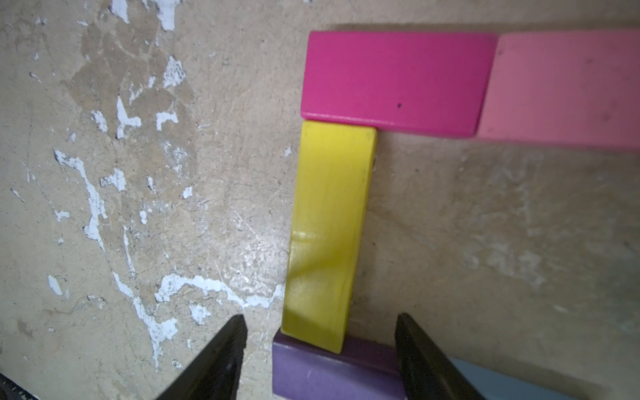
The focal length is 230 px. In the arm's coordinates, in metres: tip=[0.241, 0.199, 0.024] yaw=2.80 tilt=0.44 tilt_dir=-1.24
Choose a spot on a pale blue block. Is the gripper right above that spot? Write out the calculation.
Pale blue block: pixel (502, 380)
Going straight down, the gripper lands at: (321, 323)
Error right in the image ≈ 0.073 m
Error up in the image ≈ -0.018 m
Image right, in the arm's axes = (cos(yaw), sin(yaw)) = (cos(2.80), sin(2.80)) = (-0.942, 0.335)
Image up, in the arm's axes = (-sin(yaw), cos(yaw)) = (-0.335, -0.942)
Move = error right × image right + error up × image up = 0.073 × (-0.942, 0.335) + (-0.018) × (-0.335, -0.942) = (-0.063, 0.041) m
New position = tip + move = (0.241, 0.199) + (-0.063, 0.041) = (0.178, 0.240) m
Distance to move = √((-0.063)² + 0.041²) = 0.075 m
Lined up (within 0.02 m)? 0.075 ≥ 0.02, so no
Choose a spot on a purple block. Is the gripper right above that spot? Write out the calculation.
Purple block: pixel (333, 370)
Going straight down, the gripper lands at: (321, 323)
Error right in the image ≈ 0.006 m
Error up in the image ≈ -0.019 m
Image right, in the arm's axes = (cos(yaw), sin(yaw)) = (cos(2.80), sin(2.80)) = (-0.942, 0.335)
Image up, in the arm's axes = (-sin(yaw), cos(yaw)) = (-0.335, -0.942)
Move = error right × image right + error up × image up = 0.006 × (-0.942, 0.335) + (-0.019) × (-0.335, -0.942) = (0.001, 0.020) m
New position = tip + move = (0.241, 0.199) + (0.001, 0.020) = (0.242, 0.219) m
Distance to move = √(0.001² + 0.020²) = 0.02002 m
Lined up (within 0.02 m)? 0.02002 ≥ 0.02, so no
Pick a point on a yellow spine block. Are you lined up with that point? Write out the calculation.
Yellow spine block: pixel (328, 235)
Going straight down, the gripper lands at: (321, 323)
Error right in the image ≈ 0.004 m
Error up in the image ≈ 0.037 m
Image right, in the arm's axes = (cos(yaw), sin(yaw)) = (cos(2.80), sin(2.80)) = (-0.942, 0.335)
Image up, in the arm's axes = (-sin(yaw), cos(yaw)) = (-0.335, -0.942)
Move = error right × image right + error up × image up = 0.004 × (-0.942, 0.335) + 0.037 × (-0.335, -0.942) = (-0.016, -0.034) m
New position = tip + move = (0.241, 0.199) + (-0.016, -0.034) = (0.225, 0.165) m
Distance to move = √((-0.016)² + (-0.034)²) = 0.038 m
Lined up (within 0.02 m)? 0.038 ≥ 0.02, so no
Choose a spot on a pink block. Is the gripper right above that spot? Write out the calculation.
Pink block: pixel (568, 86)
Going straight down, the gripper lands at: (321, 323)
Error right in the image ≈ 0.073 m
Error up in the image ≈ 0.083 m
Image right, in the arm's axes = (cos(yaw), sin(yaw)) = (cos(2.80), sin(2.80)) = (-0.942, 0.335)
Image up, in the arm's axes = (-sin(yaw), cos(yaw)) = (-0.335, -0.942)
Move = error right × image right + error up × image up = 0.073 × (-0.942, 0.335) + 0.083 × (-0.335, -0.942) = (-0.097, -0.054) m
New position = tip + move = (0.241, 0.199) + (-0.097, -0.054) = (0.144, 0.145) m
Distance to move = √((-0.097)² + (-0.054)²) = 0.111 m
Lined up (within 0.02 m)? 0.111 ≥ 0.02, so no
